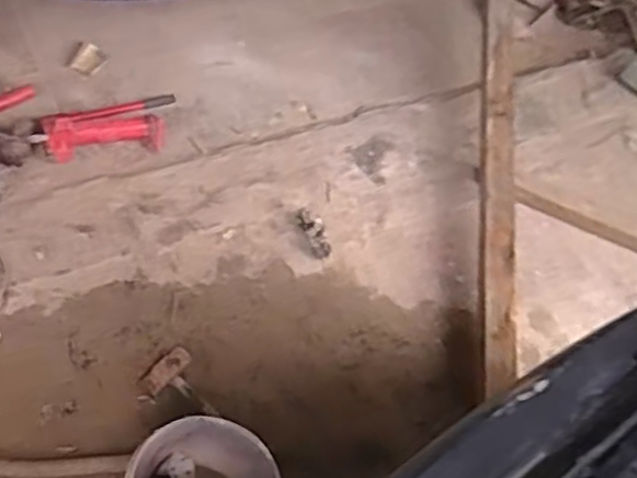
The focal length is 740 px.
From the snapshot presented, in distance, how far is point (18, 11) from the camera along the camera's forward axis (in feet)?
7.040

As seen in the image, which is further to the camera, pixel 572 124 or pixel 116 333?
pixel 572 124

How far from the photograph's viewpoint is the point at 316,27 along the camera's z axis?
7.684 feet

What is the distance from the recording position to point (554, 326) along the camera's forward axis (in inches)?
76.42

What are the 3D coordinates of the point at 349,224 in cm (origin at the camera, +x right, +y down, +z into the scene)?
(6.0, -3.5, 194.4)

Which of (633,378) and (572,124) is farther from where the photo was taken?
(572,124)

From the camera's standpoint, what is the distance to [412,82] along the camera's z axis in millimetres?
2357

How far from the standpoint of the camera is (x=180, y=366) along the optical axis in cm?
154.4

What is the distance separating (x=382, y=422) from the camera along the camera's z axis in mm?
1657

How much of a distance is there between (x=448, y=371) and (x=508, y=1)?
1256 millimetres

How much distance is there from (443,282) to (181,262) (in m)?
0.639

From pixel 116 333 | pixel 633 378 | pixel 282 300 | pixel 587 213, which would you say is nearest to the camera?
pixel 633 378

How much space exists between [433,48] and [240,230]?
3.037 feet

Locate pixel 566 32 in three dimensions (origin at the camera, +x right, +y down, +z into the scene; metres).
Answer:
(0.722, -0.630, 2.610)

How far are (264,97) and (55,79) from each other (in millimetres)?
596

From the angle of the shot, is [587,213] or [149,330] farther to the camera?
[587,213]

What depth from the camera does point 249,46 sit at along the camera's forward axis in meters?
2.250

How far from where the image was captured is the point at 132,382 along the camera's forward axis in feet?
5.054

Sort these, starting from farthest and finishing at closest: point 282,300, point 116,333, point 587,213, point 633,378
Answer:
point 587,213 > point 282,300 > point 116,333 > point 633,378

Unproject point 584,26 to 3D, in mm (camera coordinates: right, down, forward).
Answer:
(791, -657, 2670)

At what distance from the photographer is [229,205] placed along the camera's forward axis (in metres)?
1.870

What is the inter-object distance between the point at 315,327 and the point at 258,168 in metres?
0.470

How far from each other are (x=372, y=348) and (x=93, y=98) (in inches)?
39.72
